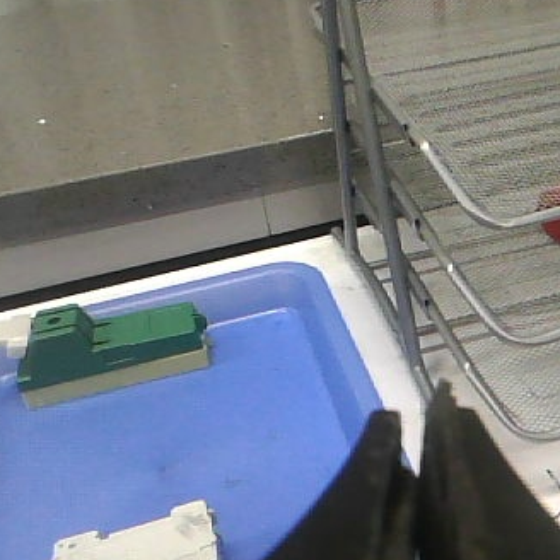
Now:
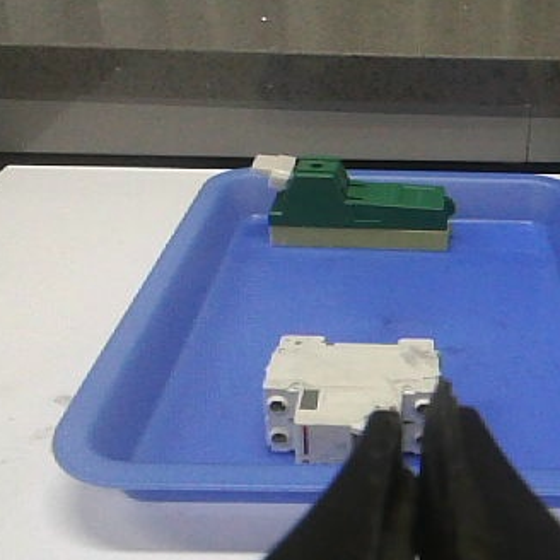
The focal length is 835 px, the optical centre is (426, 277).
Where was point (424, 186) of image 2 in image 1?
[171, 307]
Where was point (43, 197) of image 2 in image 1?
out of view
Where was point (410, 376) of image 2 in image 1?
[187, 550]
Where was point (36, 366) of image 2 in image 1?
out of view
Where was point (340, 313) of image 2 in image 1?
[114, 471]
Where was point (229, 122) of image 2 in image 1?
out of view
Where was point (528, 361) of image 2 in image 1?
[301, 472]
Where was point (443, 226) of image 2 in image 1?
[198, 344]
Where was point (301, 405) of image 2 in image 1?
out of view
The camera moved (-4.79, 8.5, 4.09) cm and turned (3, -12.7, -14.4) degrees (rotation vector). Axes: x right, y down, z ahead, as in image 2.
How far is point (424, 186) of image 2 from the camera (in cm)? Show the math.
In image 1: (171, 307)
Lens distortion: small
With the camera's turn undone = (171, 307) rotated by (-3, 12.7, 14.4) degrees = (357, 309)
Shift in y = 309 - 186 = 123 px
Pixels from centre = 309 - 277 = 32 px
Depth = (focal length * move down - pixels from centre * move ahead) / shift = (835 * 8.5 - 32 * 4.09) / 123 = (7097.5 - 130.88) / 123 = 6966.62 / 123 = 56.6 cm
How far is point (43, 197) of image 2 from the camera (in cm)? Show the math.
In image 1: out of view, so can't triangulate
Depth by eye ~ 61.7 cm
